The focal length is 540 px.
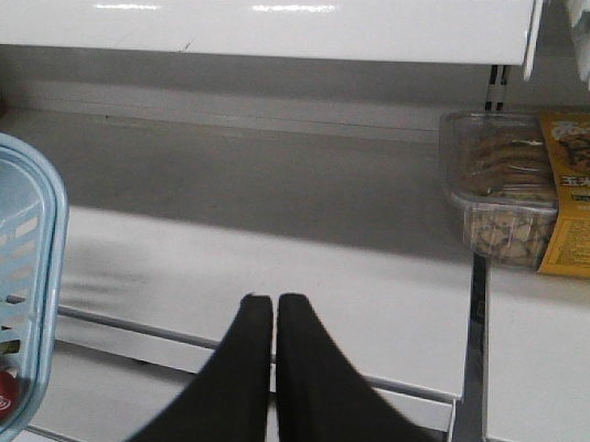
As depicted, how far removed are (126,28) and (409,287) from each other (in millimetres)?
333

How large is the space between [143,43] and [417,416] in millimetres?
329

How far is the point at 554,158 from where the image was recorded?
473 millimetres

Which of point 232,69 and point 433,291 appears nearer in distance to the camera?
point 433,291

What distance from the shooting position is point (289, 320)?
10.3cm

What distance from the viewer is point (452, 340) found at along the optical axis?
0.453 meters

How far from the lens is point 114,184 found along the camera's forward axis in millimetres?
673

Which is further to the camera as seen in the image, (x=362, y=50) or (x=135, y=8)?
(x=135, y=8)

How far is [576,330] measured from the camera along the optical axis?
0.449m

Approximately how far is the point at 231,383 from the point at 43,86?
867 millimetres

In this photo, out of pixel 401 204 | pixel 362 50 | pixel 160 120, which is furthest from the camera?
pixel 160 120

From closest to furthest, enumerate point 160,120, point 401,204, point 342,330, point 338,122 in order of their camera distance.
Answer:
point 342,330 → point 401,204 → point 338,122 → point 160,120

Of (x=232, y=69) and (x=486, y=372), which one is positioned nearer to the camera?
(x=486, y=372)

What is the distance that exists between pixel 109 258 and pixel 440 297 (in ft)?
1.090

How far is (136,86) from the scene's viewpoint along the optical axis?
0.767m

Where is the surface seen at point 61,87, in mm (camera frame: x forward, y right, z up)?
(816, -356, 204)

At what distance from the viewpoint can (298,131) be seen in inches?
28.40

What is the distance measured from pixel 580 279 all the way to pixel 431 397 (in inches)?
7.06

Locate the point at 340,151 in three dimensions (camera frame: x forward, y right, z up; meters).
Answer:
(0.681, 0.058, 0.087)

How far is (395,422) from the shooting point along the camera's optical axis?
2.85 inches

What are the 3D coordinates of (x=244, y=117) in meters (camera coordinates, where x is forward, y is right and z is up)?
(0.736, -0.068, 0.142)

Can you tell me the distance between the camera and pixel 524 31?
0.739 ft

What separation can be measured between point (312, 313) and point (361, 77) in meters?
0.581
